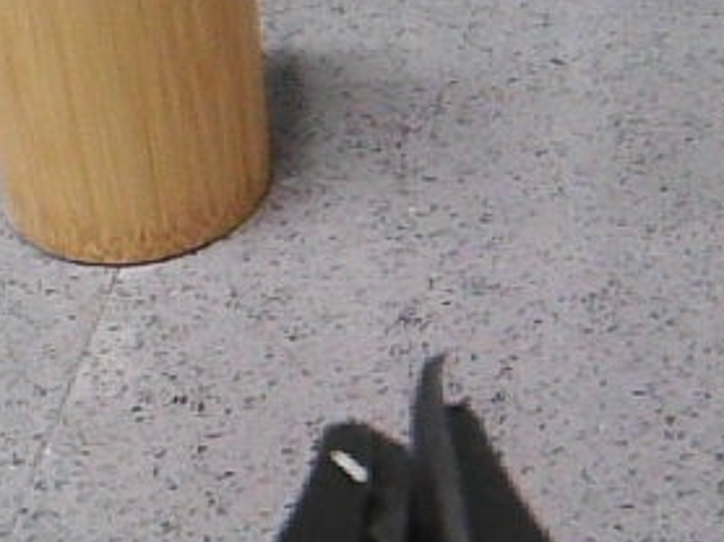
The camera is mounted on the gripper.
Comparing the surface at (x=634, y=32) and the surface at (x=636, y=475), the smaller distance from the camera belongs to the surface at (x=636, y=475).
Between the surface at (x=670, y=499) and the surface at (x=574, y=201), the nearer to the camera turns out to be the surface at (x=670, y=499).
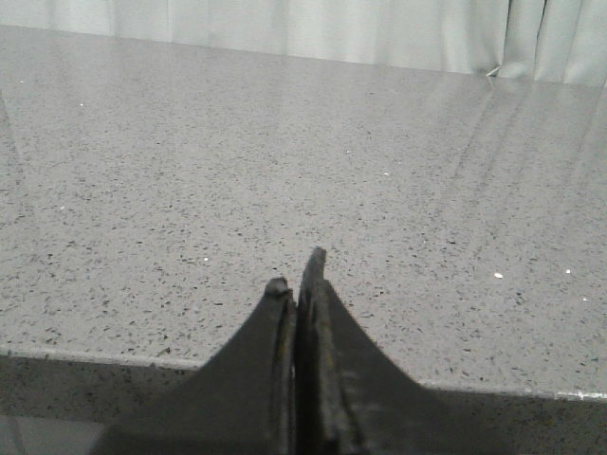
Comparing the surface at (x=121, y=125) and the surface at (x=478, y=373), the smaller distance from the camera belongs to the surface at (x=478, y=373).
Between the surface at (x=176, y=365) and the surface at (x=376, y=24), the nearer to the camera turns out to be the surface at (x=176, y=365).
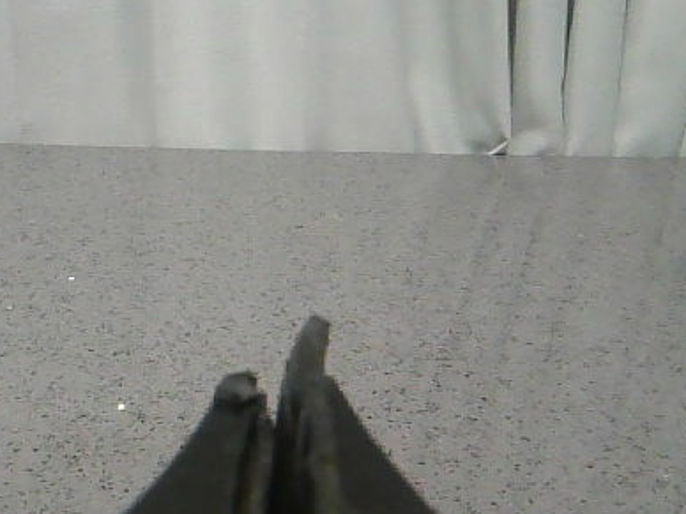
Comparing the surface at (x=517, y=103) and the surface at (x=280, y=297), the smaller distance from the camera belongs to the surface at (x=280, y=297).
Between the surface at (x=152, y=491) and the surface at (x=651, y=59), the nearer to the camera turns out to be the surface at (x=152, y=491).
